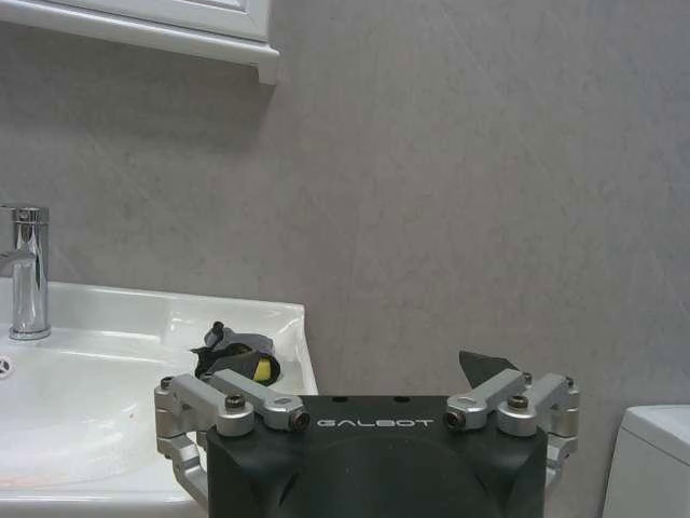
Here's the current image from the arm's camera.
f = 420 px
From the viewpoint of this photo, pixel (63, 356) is 576 mm away.
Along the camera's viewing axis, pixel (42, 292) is 610 mm out.
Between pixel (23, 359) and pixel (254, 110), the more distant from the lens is pixel (254, 110).
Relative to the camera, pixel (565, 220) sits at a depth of 814 mm.
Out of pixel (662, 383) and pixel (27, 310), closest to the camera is pixel (27, 310).
